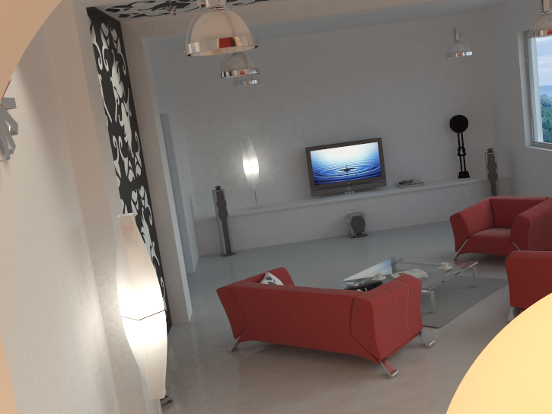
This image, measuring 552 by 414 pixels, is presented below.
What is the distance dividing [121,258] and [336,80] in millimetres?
7888

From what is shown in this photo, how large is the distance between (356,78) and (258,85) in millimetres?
1738

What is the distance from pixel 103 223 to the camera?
5030 millimetres

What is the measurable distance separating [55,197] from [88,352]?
1096mm

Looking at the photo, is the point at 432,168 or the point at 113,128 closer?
the point at 113,128

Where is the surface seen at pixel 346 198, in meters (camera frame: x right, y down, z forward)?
(1.22, -0.15, 11.58)

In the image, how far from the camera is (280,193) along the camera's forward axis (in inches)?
480

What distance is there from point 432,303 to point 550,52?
4703 mm

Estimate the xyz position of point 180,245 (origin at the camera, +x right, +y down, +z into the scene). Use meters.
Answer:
(-1.16, 0.47, 8.22)

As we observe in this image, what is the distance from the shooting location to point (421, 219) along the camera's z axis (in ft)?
38.4

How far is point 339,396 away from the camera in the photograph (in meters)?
5.46

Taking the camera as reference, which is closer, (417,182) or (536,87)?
(536,87)

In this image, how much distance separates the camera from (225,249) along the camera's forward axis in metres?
11.4

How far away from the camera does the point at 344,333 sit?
5.85m

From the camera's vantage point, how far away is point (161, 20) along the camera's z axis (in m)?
7.53

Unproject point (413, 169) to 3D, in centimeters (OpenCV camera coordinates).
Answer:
(249, -68, 1217)

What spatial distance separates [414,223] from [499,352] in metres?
9.76

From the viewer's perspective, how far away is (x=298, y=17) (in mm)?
7558

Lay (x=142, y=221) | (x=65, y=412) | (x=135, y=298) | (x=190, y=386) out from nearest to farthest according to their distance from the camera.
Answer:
1. (x=65, y=412)
2. (x=135, y=298)
3. (x=190, y=386)
4. (x=142, y=221)

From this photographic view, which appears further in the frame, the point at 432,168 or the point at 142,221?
the point at 432,168

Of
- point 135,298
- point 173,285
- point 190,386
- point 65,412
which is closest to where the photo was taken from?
point 65,412

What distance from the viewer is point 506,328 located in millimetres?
2167

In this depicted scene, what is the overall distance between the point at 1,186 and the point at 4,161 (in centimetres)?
16
